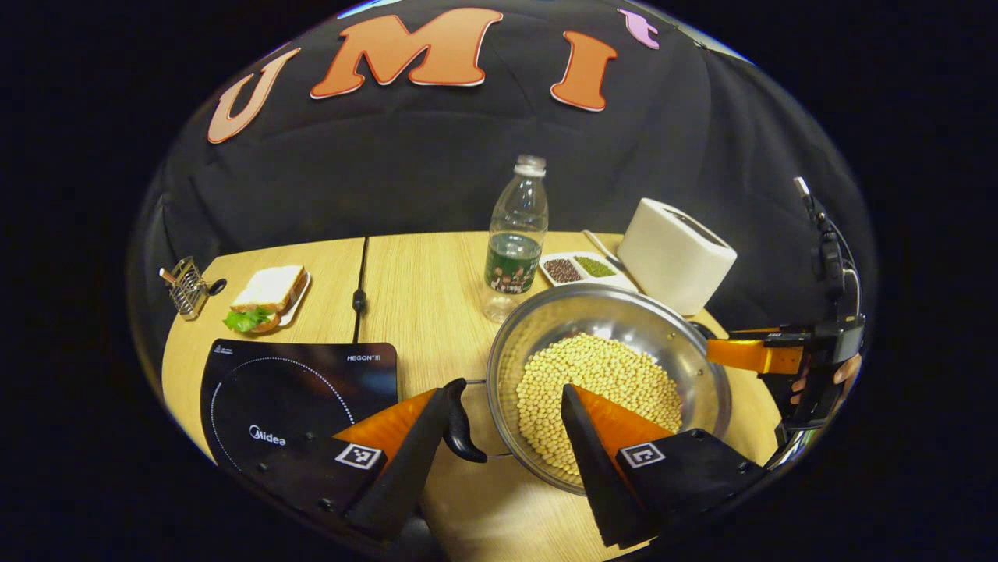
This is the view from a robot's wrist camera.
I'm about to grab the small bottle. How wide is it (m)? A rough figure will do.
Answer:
0.06 m
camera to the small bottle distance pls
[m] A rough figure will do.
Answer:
Looks like 0.25 m.
